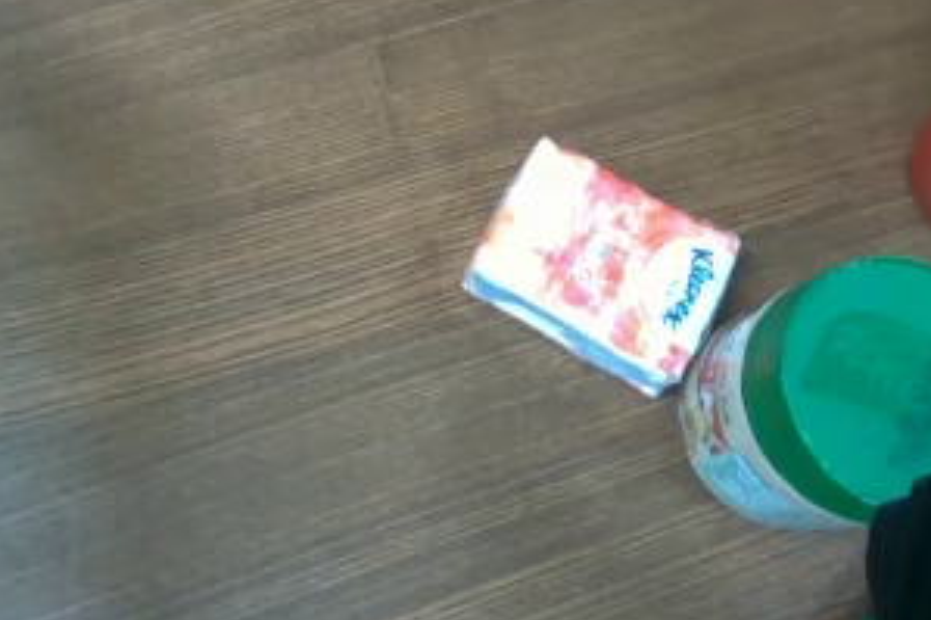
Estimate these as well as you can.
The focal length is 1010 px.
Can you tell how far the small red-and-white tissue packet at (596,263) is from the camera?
316 millimeters
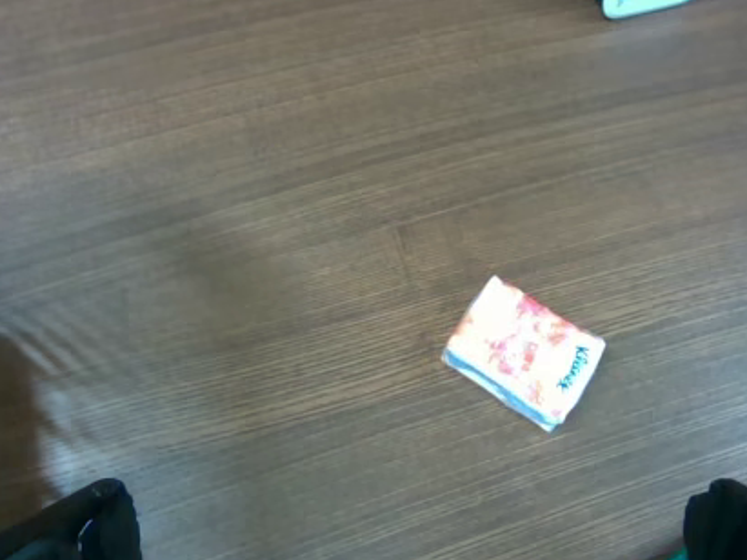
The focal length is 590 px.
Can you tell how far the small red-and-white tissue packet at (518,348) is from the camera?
316 millimeters
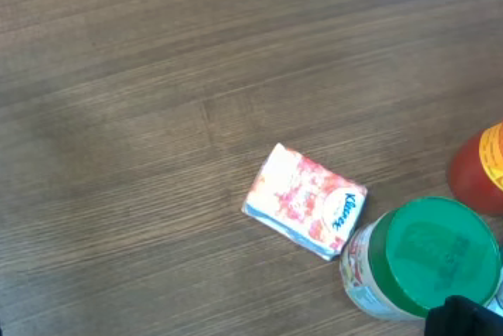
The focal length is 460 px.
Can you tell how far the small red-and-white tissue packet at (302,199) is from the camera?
316 millimeters
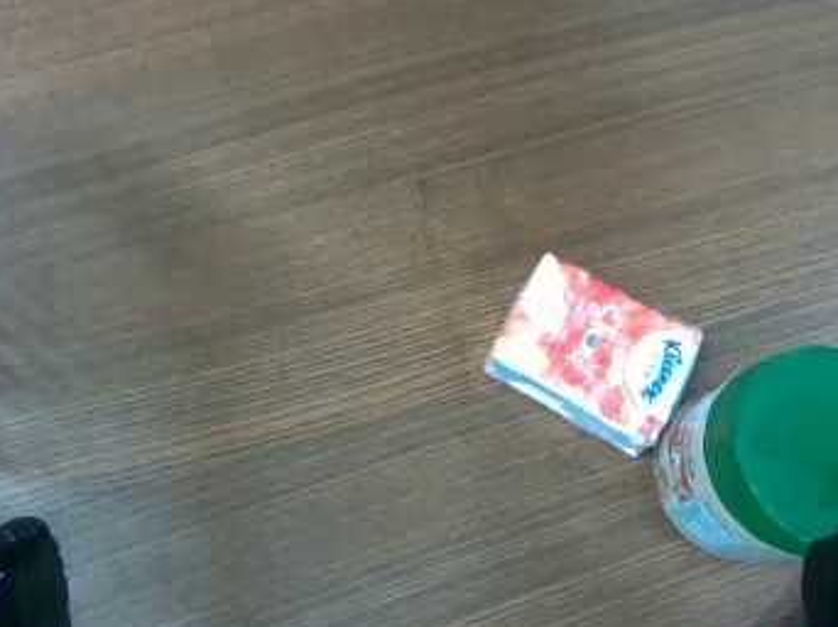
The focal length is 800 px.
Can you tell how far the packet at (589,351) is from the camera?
316 millimeters
